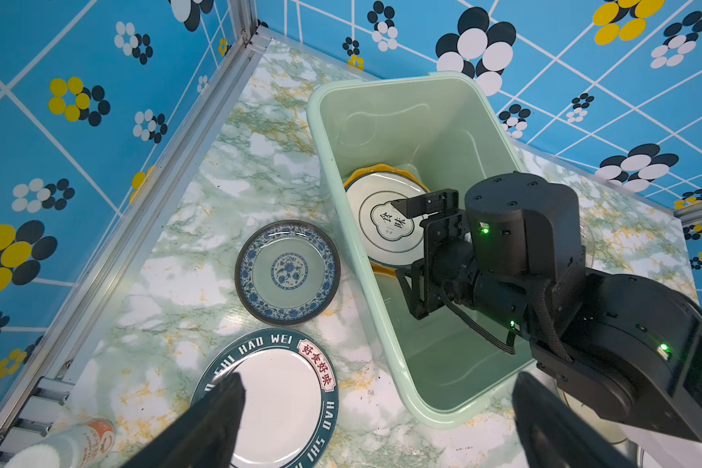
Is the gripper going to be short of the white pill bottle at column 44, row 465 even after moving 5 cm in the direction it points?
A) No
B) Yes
B
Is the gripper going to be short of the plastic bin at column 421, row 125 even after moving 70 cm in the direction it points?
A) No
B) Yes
A
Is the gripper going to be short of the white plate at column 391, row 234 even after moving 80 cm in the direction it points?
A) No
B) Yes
A
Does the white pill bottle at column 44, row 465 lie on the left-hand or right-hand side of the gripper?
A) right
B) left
B
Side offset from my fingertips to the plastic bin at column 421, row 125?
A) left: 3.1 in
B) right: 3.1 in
B
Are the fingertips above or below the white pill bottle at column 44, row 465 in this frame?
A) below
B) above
B
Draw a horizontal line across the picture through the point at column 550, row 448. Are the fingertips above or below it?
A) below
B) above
B
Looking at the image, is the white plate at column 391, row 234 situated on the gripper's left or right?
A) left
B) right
B
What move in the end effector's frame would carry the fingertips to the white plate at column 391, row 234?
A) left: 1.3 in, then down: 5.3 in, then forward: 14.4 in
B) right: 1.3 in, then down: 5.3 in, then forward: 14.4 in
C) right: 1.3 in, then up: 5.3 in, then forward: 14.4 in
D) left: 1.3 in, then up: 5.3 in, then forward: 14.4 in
B
